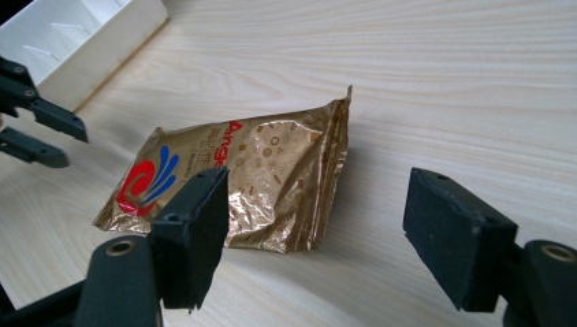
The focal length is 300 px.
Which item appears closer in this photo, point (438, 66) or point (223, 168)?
point (223, 168)

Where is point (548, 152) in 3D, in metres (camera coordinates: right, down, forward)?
(0.128, -0.005, 0.145)

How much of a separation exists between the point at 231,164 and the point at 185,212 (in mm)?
117

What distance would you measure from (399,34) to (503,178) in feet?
0.455

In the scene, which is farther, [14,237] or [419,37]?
[14,237]

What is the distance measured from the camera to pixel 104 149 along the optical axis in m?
0.307

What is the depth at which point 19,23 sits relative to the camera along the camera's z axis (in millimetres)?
413

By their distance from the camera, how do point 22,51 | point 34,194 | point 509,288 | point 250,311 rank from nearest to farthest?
point 509,288 → point 250,311 → point 34,194 → point 22,51

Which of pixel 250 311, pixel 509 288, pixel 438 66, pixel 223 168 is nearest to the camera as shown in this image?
pixel 509 288

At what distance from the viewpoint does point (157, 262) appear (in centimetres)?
6.7

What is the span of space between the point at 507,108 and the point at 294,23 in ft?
0.686

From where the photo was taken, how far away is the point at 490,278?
66 millimetres

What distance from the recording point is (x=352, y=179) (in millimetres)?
178

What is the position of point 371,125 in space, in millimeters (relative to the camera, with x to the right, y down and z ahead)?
(54, -25, 195)

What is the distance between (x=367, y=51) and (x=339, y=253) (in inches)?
6.36

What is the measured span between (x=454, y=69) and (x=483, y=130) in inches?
2.08

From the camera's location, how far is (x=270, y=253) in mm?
172

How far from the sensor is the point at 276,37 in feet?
0.977

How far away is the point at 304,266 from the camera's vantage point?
0.160m

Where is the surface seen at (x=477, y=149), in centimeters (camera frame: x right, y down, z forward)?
(10.2, -0.7, 15.9)

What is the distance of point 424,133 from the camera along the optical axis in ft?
0.580

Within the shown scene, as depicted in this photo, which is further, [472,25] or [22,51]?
[22,51]

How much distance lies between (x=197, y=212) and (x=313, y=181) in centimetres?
9.2
